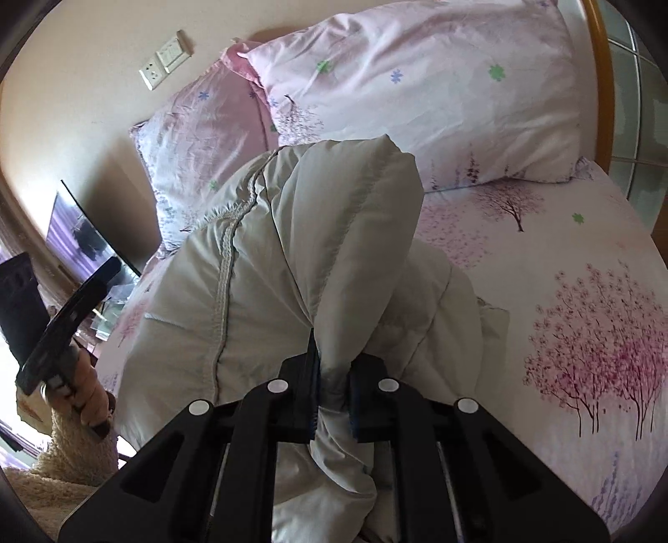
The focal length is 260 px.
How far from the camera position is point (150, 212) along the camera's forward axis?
78.6cm

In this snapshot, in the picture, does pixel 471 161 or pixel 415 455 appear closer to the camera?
pixel 415 455

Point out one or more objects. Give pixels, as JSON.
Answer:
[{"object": "bed sheet", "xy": [564, 293]}, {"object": "jacket", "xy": [292, 267]}]

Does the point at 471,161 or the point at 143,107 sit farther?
the point at 143,107

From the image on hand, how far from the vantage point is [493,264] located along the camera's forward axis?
0.258 metres

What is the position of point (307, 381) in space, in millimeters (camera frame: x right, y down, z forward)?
(-9, 37, 82)

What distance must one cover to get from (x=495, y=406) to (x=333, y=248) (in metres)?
0.196

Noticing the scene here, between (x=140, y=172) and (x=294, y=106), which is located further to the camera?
(x=140, y=172)

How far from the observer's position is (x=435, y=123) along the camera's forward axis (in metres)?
0.276

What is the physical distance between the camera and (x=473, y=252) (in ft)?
0.917

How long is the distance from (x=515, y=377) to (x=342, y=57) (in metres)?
0.430

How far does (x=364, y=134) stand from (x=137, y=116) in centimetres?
67.7

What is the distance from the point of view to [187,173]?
483 millimetres

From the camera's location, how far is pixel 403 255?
107 mm

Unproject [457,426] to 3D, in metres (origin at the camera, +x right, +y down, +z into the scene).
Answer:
(0.037, 0.047, 0.060)

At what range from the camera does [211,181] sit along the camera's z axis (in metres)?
0.479

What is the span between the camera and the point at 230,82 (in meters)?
0.379

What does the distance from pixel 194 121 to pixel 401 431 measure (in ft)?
1.937
